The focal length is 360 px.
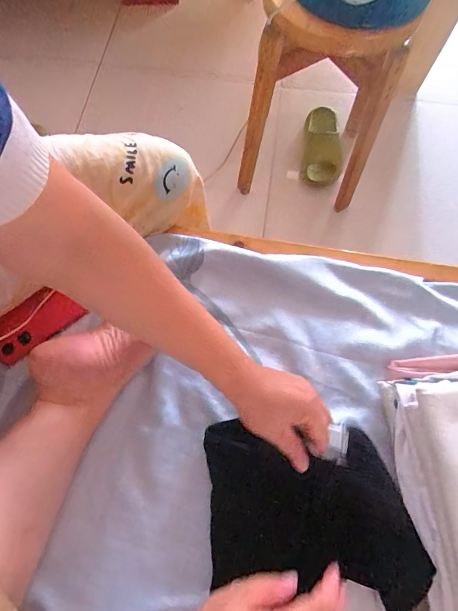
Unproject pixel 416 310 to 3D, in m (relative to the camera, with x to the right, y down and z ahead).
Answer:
(0.264, 0.007, 0.515)

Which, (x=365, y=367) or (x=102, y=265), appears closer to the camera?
(x=102, y=265)

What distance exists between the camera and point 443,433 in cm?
38.0

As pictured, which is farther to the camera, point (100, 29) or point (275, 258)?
point (100, 29)

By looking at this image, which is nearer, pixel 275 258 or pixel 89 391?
pixel 89 391

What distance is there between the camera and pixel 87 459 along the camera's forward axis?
1.456ft

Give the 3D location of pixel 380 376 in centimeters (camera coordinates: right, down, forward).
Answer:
(19.5, 9.1, 47.3)

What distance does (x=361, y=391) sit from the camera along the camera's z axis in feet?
1.545

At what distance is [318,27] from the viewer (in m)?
0.603

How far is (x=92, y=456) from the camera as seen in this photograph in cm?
44.4

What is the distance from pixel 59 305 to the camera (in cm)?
48.3

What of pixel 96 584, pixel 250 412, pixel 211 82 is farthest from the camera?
pixel 211 82

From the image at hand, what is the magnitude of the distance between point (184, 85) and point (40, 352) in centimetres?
126.7

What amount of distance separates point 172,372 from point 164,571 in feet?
0.717

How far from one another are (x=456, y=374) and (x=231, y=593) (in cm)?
35.4

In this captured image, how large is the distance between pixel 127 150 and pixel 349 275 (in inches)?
13.81

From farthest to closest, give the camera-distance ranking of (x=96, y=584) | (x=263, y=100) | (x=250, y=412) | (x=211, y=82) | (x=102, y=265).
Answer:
(x=211, y=82) → (x=263, y=100) → (x=96, y=584) → (x=250, y=412) → (x=102, y=265)

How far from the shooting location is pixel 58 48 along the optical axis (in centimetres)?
137.1

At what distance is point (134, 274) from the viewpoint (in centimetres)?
31.2

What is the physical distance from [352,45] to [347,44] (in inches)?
0.72

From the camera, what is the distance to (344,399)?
18.59 inches

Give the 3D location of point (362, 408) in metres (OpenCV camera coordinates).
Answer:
(0.169, 0.129, 0.465)

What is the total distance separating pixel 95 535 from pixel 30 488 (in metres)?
0.100
